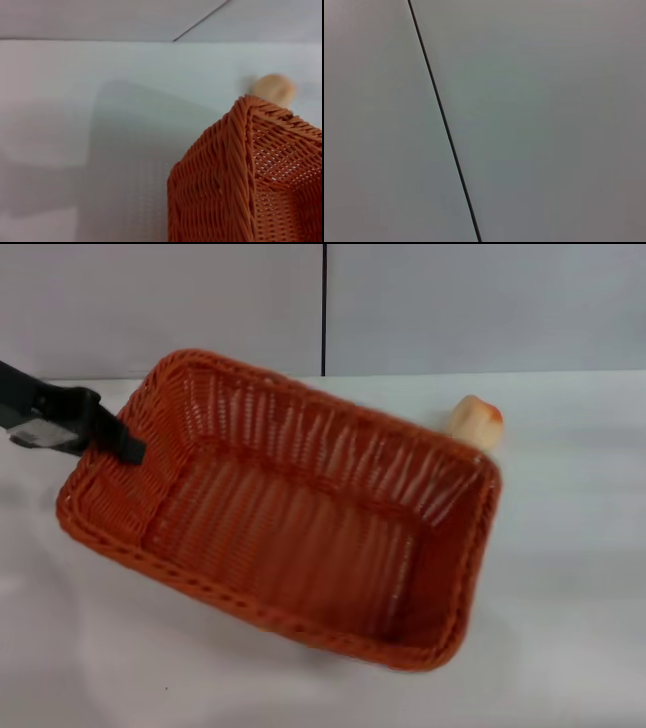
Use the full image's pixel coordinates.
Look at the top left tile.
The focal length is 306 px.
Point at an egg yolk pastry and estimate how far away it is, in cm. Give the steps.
Location: (274, 87)
Edges: (259, 80), (294, 96)
Apparent span = √((294 − 259)² + (96 − 80)²) = 38 px
Physical span ≈ 5.2 cm
Distance = focal length × physical span / apparent span = 306 × 5.2 / 38 = 41.9 cm
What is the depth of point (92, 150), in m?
0.294
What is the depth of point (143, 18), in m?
0.317
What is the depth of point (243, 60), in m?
0.466
